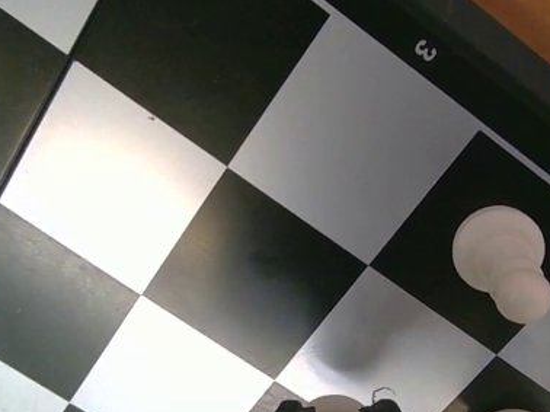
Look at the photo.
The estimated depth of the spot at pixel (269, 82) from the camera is 4 in.
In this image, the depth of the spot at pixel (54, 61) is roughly 4 in.
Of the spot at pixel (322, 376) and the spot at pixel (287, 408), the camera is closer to the spot at pixel (287, 408).
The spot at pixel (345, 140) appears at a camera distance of 4 in.
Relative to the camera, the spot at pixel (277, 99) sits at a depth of 4 in.
